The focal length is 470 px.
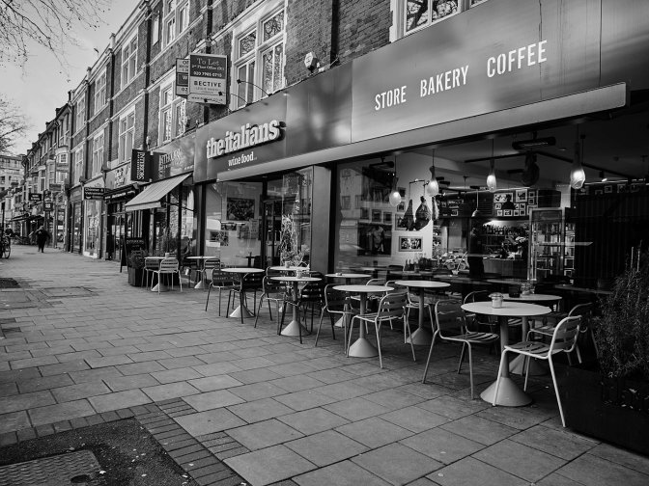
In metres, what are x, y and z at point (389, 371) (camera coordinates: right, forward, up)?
(0.74, 5.33, -1.45)

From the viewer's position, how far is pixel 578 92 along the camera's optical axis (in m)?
5.01

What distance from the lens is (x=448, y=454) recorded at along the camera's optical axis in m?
3.27

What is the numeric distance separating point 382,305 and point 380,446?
7.72ft

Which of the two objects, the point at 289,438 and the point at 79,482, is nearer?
the point at 79,482

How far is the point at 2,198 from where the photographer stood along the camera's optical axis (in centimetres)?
7687

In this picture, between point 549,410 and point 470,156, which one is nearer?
point 549,410

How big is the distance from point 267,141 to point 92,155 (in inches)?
863

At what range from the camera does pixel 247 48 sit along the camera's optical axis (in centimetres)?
1293

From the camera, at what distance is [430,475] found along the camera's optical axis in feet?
9.72

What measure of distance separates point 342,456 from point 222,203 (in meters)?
11.8

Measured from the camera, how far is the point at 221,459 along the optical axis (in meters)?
3.15

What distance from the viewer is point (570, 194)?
37.9 feet

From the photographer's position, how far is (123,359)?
18.5ft

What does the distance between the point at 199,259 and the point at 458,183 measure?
7816 mm

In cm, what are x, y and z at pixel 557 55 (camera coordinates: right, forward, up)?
(260, 521, 209)

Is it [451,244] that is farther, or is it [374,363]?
[451,244]

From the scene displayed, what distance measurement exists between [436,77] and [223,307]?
6046 millimetres

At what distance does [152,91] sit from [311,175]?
12002 mm

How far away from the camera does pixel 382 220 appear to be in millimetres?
9989

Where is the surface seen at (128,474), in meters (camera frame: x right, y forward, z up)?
(-1.21, 2.95, -1.43)

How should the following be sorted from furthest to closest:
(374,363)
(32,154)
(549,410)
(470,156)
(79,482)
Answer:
(32,154) > (470,156) > (374,363) > (549,410) > (79,482)

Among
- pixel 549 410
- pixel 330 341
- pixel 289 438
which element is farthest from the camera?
pixel 330 341
